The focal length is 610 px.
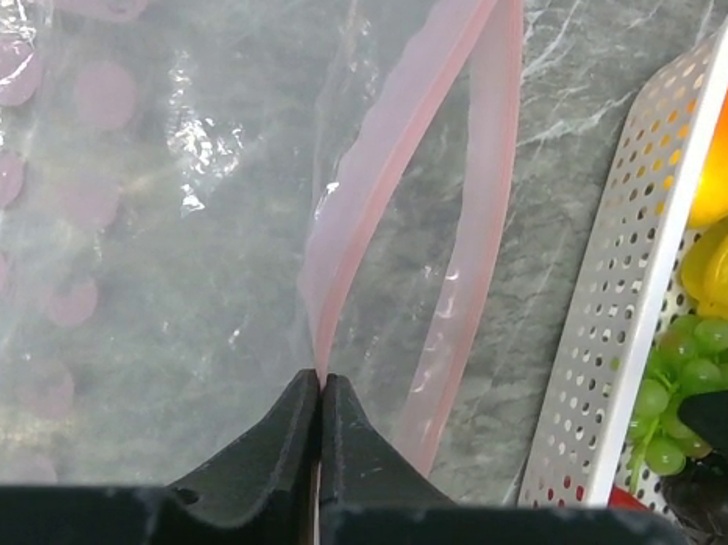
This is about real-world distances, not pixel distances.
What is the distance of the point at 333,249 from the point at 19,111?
5.75 inches

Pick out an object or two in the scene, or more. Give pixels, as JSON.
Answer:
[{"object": "clear zip-top bag", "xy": [88, 170]}]

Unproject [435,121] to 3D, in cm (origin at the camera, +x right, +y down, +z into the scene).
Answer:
(3.5, -7.4, 30.9)

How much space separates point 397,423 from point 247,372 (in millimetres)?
81

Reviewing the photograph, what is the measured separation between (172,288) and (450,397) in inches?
5.82

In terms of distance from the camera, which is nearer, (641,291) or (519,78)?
(641,291)

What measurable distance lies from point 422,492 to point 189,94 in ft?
0.786

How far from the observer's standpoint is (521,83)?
1.054ft

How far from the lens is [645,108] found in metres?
0.309

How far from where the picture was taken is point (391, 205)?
0.302 metres

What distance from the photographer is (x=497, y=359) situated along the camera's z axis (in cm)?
32.2

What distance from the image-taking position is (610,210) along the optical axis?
0.313 metres

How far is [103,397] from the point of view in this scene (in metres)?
0.267

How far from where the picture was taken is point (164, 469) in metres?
0.275

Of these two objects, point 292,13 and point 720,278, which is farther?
point 720,278

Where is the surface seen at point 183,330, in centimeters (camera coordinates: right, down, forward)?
(-8.2, 2.7, 27.6)

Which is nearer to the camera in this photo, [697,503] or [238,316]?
[238,316]

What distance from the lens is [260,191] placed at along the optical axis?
0.285m
